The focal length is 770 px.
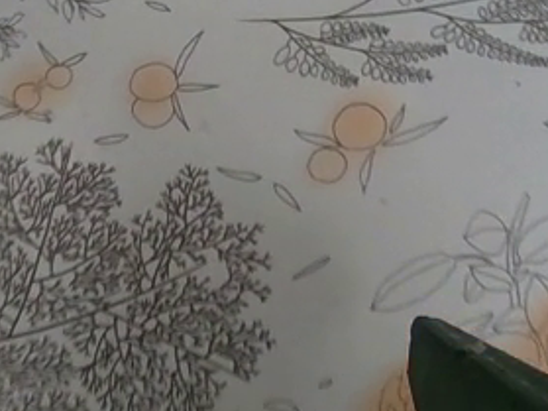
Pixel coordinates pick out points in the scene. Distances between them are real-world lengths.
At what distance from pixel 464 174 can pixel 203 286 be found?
0.207 feet

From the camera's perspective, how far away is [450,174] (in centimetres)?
17.8

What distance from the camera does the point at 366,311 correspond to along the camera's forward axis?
0.177m

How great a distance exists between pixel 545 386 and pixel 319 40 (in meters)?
0.096

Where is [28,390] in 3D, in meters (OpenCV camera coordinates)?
(-0.058, 0.044, 0.176)

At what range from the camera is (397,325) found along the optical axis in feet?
0.580

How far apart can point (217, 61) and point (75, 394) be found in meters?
0.085

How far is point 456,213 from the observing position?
17.8cm

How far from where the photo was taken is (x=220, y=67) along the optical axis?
0.586 feet

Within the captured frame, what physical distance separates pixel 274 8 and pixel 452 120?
47mm

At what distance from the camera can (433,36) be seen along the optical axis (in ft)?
0.587

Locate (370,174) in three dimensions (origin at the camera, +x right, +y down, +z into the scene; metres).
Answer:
(0.021, -0.007, 0.178)

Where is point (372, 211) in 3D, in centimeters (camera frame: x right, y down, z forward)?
(2.1, 0.1, 17.8)

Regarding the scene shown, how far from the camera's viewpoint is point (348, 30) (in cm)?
17.9

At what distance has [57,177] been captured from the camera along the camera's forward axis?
0.178m

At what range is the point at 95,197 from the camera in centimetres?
17.8

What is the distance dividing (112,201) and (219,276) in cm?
3.0

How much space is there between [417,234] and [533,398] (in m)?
0.076
